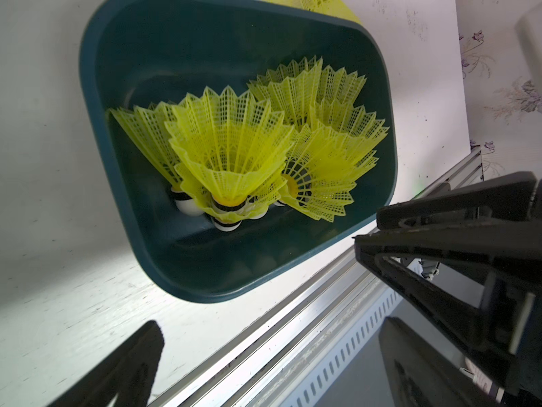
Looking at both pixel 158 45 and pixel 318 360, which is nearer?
pixel 158 45

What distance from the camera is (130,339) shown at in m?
0.083

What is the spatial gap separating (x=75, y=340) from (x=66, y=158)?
110 millimetres

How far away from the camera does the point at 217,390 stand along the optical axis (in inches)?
8.10

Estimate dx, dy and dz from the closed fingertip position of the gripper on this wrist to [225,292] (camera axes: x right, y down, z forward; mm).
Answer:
(-28, -1, 39)

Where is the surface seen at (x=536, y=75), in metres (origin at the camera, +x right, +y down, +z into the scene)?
(0.536, -0.242, 0.447)

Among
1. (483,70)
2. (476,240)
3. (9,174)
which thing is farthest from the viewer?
(483,70)

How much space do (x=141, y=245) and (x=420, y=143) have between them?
443 mm

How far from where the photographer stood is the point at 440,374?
0.213 feet

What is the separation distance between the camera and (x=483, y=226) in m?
0.088

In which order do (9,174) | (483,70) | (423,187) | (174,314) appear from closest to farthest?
(9,174) < (174,314) < (423,187) < (483,70)

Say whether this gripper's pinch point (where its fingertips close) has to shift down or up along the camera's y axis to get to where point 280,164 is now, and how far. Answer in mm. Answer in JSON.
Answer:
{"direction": "up", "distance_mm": 72}

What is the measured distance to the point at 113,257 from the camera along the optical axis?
16.1cm

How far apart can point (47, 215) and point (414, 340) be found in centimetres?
20.1

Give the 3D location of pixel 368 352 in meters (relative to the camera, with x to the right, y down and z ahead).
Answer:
(0.140, 0.199, 0.326)

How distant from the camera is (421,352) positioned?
0.238 ft

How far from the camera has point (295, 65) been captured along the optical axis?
8.04 inches

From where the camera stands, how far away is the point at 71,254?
148mm

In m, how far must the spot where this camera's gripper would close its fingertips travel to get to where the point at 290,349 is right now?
0.184

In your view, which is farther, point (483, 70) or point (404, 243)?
point (483, 70)

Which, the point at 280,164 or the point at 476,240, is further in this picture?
the point at 280,164

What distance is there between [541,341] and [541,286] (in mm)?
23

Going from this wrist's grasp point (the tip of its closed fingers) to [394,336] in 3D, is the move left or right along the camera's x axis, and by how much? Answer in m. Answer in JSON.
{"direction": "right", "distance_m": 0.046}

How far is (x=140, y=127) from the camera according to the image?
0.129 meters

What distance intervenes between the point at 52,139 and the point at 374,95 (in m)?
0.263

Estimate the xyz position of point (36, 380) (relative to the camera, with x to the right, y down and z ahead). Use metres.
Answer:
(-0.144, 0.101, 0.142)

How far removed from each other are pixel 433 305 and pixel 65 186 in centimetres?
22.1
